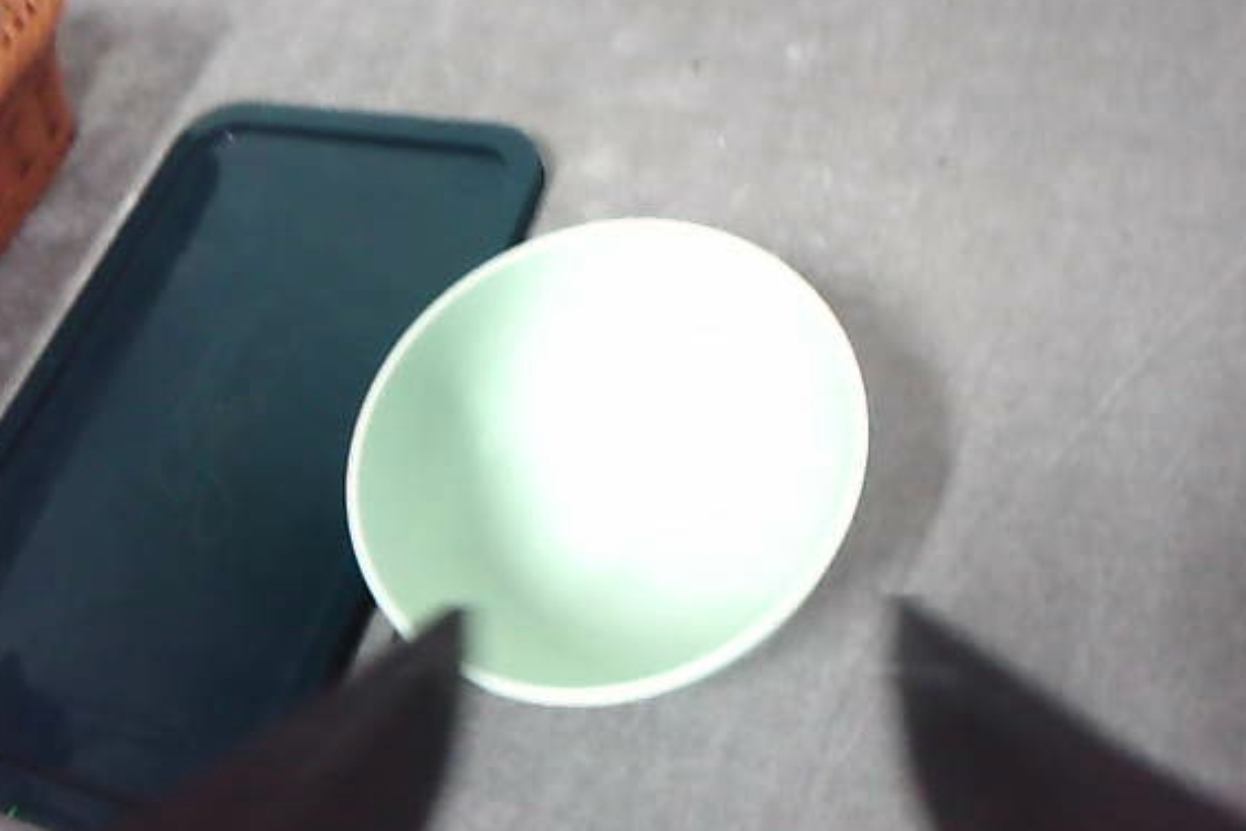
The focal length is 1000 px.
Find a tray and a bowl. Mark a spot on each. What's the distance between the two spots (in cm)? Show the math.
Tray: at (162, 465), depth ≈ 33.8 cm
Bowl: at (608, 460), depth ≈ 31.6 cm
Difference in the image plane ≈ 15.2 cm
Depth difference = 33.8 - 31.6 = 2.2 cm
Total distance = √(difference in the image plane² + depth difference²) = √(15.2² + 2.2²) = 15.4 cm
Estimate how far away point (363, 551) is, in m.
0.256
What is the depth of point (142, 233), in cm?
39.3
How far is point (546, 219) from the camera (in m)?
0.366
